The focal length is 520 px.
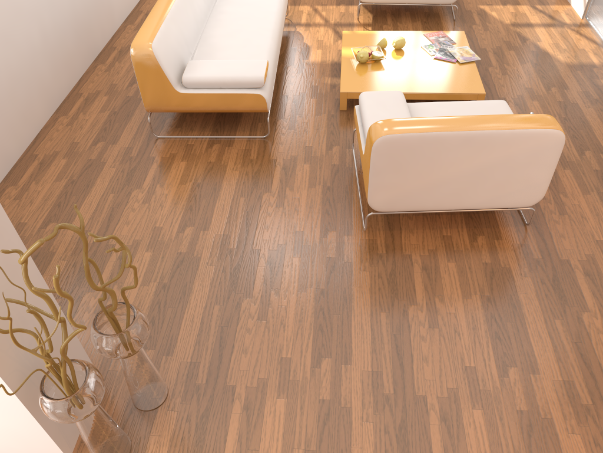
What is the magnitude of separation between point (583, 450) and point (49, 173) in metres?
3.23

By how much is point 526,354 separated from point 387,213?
0.94 m

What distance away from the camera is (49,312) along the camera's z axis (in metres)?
1.85

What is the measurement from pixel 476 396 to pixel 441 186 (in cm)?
101

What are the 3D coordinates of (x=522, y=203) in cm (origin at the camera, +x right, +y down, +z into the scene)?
(114, -12, 269)

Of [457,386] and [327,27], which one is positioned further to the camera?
[327,27]

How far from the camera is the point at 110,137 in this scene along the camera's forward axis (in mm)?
3607

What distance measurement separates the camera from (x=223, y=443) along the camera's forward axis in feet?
6.72

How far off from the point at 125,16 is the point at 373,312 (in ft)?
13.5

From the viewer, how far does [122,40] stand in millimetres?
4726

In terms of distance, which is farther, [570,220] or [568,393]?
[570,220]

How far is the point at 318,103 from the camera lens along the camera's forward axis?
3.84 metres

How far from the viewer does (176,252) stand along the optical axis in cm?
280

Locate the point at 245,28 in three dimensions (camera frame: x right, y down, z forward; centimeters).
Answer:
(-43, -150, 396)

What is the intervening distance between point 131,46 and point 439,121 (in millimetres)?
1922

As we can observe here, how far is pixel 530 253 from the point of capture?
272cm

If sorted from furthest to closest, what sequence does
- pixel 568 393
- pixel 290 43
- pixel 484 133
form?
pixel 290 43
pixel 484 133
pixel 568 393

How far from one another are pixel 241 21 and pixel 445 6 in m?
2.18

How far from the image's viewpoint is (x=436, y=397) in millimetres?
2161

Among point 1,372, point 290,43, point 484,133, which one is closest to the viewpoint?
point 1,372

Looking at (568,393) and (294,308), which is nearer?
(568,393)

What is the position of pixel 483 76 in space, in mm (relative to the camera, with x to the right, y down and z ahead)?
(1414, -1158, 4052)

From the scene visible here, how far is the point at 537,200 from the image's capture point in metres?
2.68
